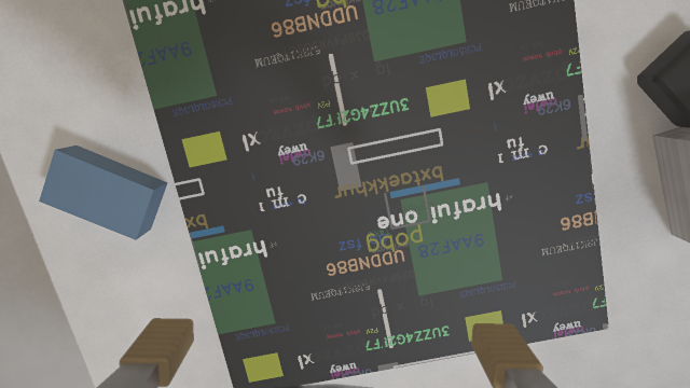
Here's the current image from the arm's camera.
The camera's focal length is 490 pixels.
Query: Is pixel (505, 144) less than 0.14 metres away from where the picture was taken?
Result: no
Query: What depth would a depth sensor at the camera report for the book at (376, 176)?
Result: about 0.204 metres
Query: Which sits closer to the camera, pixel (113, 318) or pixel (408, 65), in this frame?
Result: pixel (408, 65)
Query: What's the depth of the block at (102, 191) in this frame?
Result: about 0.213 metres
Query: Estimate depth: pixel (590, 98).
Result: about 0.220 metres
Query: How far into the scene is pixel (435, 274), counting from the camera?
Result: about 0.213 metres
Query: I want to know how far pixel (194, 226) is from the camera.
Result: about 0.209 metres
